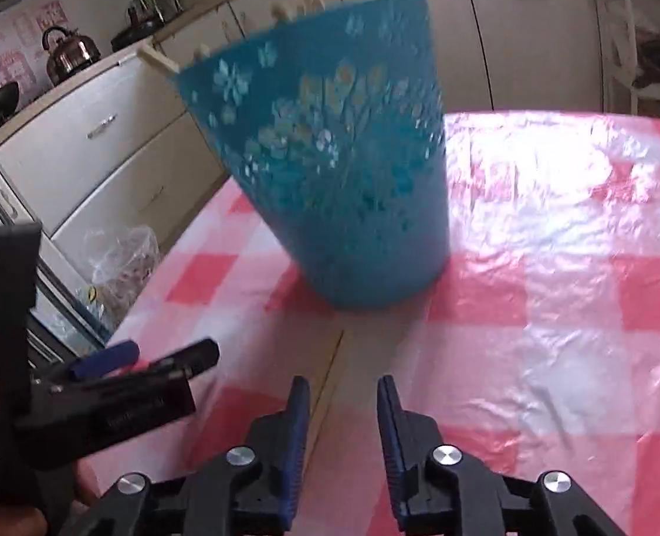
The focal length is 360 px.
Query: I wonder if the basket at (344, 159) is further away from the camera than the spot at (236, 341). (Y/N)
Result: N.
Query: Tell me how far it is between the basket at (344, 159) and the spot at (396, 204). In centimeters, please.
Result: approx 3.7 centimeters
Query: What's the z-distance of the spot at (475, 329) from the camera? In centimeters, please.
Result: The spot at (475, 329) sits about 17.6 centimeters away.
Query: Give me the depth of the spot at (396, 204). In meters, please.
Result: That's 0.164 meters.
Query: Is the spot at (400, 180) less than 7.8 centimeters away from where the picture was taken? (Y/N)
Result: N.
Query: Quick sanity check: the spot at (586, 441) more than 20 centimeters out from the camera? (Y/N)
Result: N.
